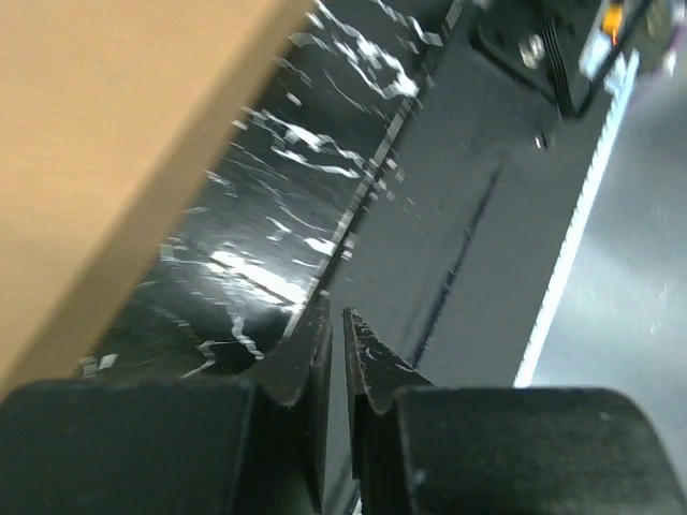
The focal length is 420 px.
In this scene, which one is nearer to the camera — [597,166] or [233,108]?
[233,108]

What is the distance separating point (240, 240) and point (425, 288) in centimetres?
9.6

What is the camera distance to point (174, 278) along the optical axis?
0.615 feet

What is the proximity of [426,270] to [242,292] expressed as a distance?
0.094m

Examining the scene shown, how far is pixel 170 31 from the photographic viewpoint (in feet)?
0.449

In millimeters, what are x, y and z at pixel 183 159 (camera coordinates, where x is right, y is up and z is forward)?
(-59, 37, 152)

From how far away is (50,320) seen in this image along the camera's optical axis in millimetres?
121

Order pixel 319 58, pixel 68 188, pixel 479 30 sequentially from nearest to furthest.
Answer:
pixel 68 188
pixel 319 58
pixel 479 30

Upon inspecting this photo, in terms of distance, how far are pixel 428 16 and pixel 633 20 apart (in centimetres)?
15.4

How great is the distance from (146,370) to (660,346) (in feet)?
0.981

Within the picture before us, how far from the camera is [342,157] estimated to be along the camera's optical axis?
0.712 ft

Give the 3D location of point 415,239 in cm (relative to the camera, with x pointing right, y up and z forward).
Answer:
(3.7, 1.1, 22.0)

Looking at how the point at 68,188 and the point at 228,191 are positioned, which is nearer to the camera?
the point at 68,188

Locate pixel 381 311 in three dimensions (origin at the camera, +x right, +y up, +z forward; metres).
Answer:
(0.018, -0.025, 0.210)

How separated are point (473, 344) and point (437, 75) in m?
0.153

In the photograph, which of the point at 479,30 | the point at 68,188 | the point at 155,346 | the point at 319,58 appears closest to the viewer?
the point at 68,188

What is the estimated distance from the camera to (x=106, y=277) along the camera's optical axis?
14.6 cm

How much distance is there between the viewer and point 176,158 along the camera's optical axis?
0.144 m

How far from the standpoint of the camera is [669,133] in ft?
0.937

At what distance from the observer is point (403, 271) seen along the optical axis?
21.6 centimetres

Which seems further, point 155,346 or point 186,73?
point 155,346

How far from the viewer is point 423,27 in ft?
0.787
